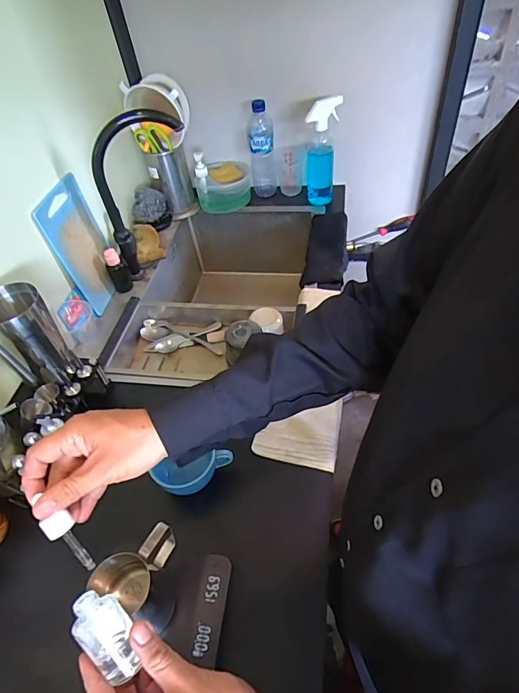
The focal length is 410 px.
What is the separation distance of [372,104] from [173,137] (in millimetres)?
518

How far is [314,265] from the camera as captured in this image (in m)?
0.941

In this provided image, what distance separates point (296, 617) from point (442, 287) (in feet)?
1.362

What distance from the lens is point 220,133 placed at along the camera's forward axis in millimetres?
1109

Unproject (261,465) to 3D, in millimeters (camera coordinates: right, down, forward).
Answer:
(4, 180, 616)

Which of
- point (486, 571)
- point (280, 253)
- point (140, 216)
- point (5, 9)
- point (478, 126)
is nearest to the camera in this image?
point (486, 571)

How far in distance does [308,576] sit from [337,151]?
0.974 metres

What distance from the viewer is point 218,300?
1358 mm

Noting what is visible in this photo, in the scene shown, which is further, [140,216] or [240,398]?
[140,216]

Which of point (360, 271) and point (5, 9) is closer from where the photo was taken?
point (5, 9)

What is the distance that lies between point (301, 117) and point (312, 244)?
0.358 m

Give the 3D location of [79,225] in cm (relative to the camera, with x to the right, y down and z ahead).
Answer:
(-35.4, -23.7, 81.8)

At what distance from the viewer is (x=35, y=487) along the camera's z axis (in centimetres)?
36.1

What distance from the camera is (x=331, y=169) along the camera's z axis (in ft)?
3.609

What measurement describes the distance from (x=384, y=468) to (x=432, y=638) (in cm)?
12.3

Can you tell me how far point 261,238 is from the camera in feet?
3.842

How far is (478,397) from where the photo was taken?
226 millimetres

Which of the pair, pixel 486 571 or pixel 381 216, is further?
pixel 381 216

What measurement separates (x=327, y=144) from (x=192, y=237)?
0.439 metres

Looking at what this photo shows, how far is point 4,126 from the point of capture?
956 millimetres

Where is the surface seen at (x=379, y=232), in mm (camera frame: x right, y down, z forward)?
(367, -347, 1271)

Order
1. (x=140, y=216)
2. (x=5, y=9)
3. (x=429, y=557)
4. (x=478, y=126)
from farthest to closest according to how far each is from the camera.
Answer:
1. (x=478, y=126)
2. (x=140, y=216)
3. (x=5, y=9)
4. (x=429, y=557)

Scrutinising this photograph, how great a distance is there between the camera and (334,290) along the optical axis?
0.895 metres
